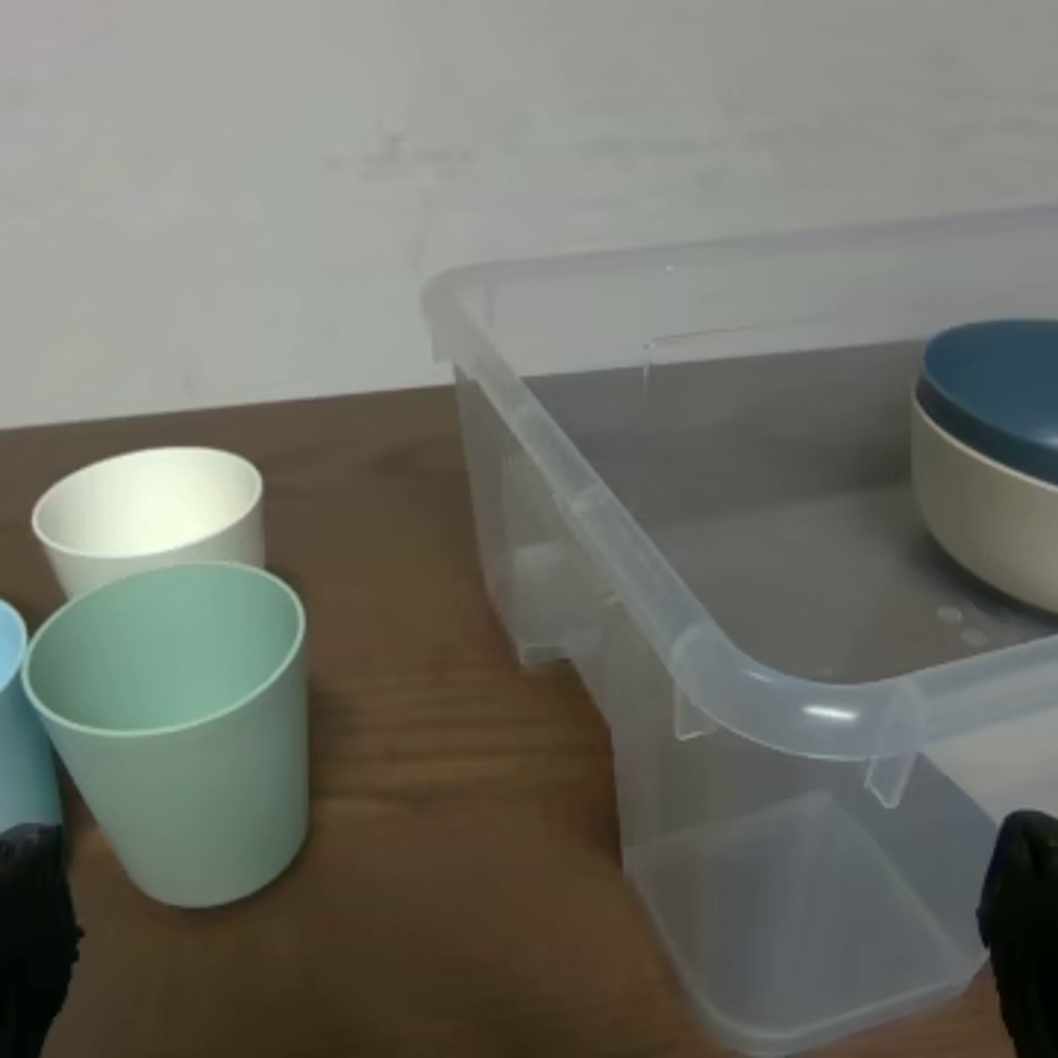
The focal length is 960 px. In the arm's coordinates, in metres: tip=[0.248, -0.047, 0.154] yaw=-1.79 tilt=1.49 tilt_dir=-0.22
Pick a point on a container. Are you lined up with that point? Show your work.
Container: pixel (850, 706)
Going straight down, the gripper lands: below the picture
Gap right in the picture ~ 0.060 m
Gap up in the picture ~ 0.059 m
Picture right, in the arm's axes = (cos(yaw), sin(yaw)) = (cos(-1.79), sin(-1.79)) = (-0.217, -0.976)
Picture up, in the arm's axes = (-sin(yaw), cos(yaw)) = (0.976, -0.217)
Move = gap right * picture right + gap up * picture up = 0.060 * (-0.217, -0.976) + 0.059 * (0.976, -0.217) = (0.045, -0.071) m
Goal = tip + move = (0.248, -0.047) + (0.045, -0.071) = (0.293, -0.118) m
Length of the move = sqrt(0.045**2 + (-0.071)**2) = 0.084 m
Lined up (within 0.02 m)? 0.084 >= 0.02, so no
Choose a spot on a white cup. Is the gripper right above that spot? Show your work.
White cup: pixel (160, 509)
Going straight down, the gripper lands: below the picture
Gap right in the picture ~ -0.133 m
Gap up in the picture ~ 0.252 m
Picture right, in the arm's axes = (cos(yaw), sin(yaw)) = (cos(-1.79), sin(-1.79)) = (-0.217, -0.976)
Picture up, in the arm's axes = (-sin(yaw), cos(yaw)) = (0.976, -0.217)
Move = gap right * picture right + gap up * picture up = -0.133 * (-0.217, -0.976) + 0.252 * (0.976, -0.217) = (0.275, 0.075) m
Goal = tip + move = (0.248, -0.047) + (0.275, 0.075) = (0.523, 0.028) m
Length of the move = sqrt(0.275**2 + 0.075**2) = 0.285 m
Lined up (within 0.02 m)? 0.285 >= 0.02, so no
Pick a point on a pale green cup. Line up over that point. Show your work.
Pale green cup: pixel (166, 659)
Going straight down, the gripper lands: below the picture
Gap right in the picture ~ -0.110 m
Gap up in the picture ~ 0.177 m
Picture right, in the arm's axes = (cos(yaw), sin(yaw)) = (cos(-1.79), sin(-1.79)) = (-0.217, -0.976)
Picture up, in the arm's axes = (-sin(yaw), cos(yaw)) = (0.976, -0.217)
Move = gap right * picture right + gap up * picture up = -0.110 * (-0.217, -0.976) + 0.177 * (0.976, -0.217) = (0.197, 0.069) m
Goal = tip + move = (0.248, -0.047) + (0.197, 0.069) = (0.445, 0.022) m
Length of the move = sqrt(0.197**2 + 0.069**2) = 0.209 m
Lined up already (within 0.02 m)? 0.209 >= 0.02, so no
